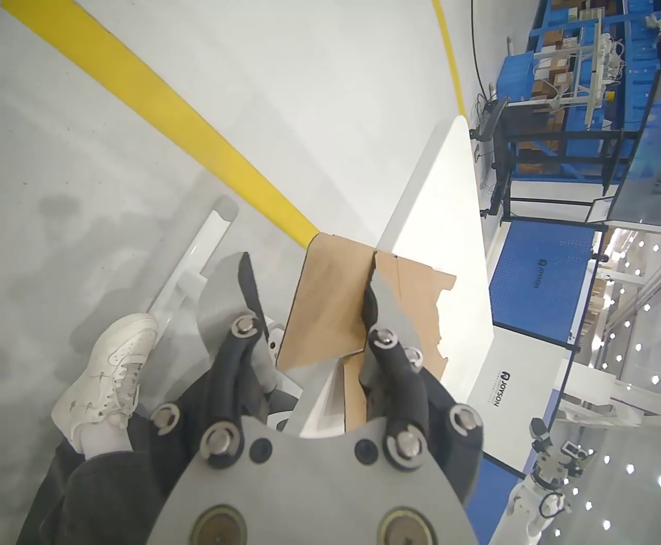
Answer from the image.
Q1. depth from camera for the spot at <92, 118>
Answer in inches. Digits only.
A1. 18.0

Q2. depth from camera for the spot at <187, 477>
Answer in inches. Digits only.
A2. 2.0

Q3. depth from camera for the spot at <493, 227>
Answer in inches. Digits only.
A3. 128.6

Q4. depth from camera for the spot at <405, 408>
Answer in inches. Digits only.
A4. 2.7

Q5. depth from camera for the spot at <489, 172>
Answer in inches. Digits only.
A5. 98.5

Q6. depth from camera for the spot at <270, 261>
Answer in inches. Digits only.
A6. 33.6

